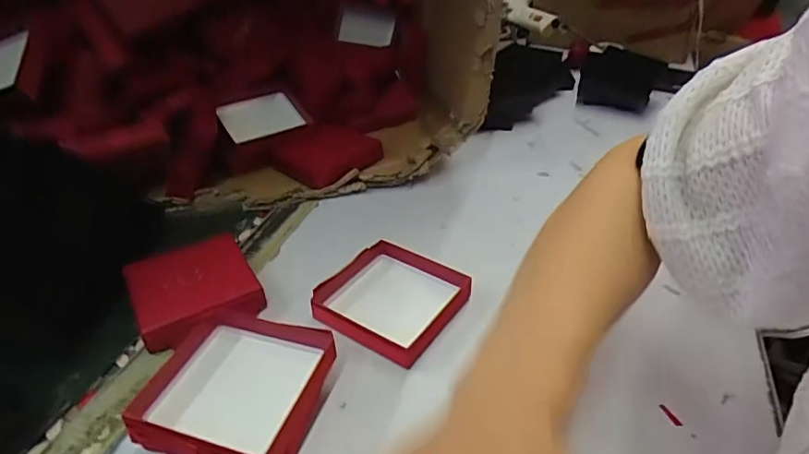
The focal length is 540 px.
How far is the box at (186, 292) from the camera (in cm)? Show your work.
Opposite edges: (135, 314), (255, 274)
Real size ≈ 10.3 cm
Size in the image = √((255 - 135)² + (314 - 274)²) = 126 px
Depth = focal length · real size / size in the image = 540 · 10.3 / 126 = 44.1 cm
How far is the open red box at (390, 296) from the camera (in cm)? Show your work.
Opposite edges: (329, 277), (438, 336)
Real size ≈ 9.7 cm
Size in the image = √((438 - 329)² + (336 - 277)²) = 124 px
Depth = focal length · real size / size in the image = 540 · 9.7 / 124 = 42.2 cm
